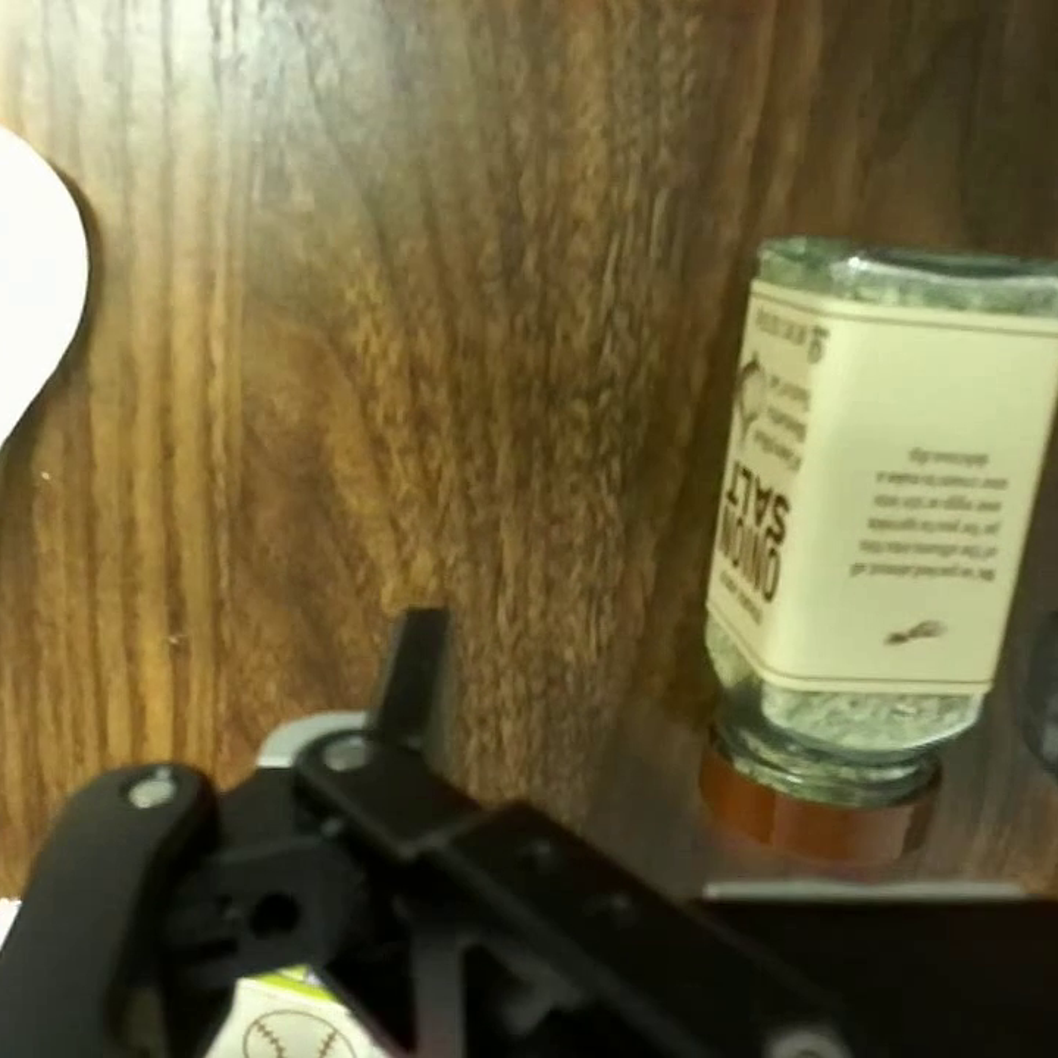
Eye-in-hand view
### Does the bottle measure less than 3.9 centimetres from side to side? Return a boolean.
False

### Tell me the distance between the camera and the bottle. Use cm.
~16.3 centimetres.

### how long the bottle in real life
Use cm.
~10.3 centimetres.

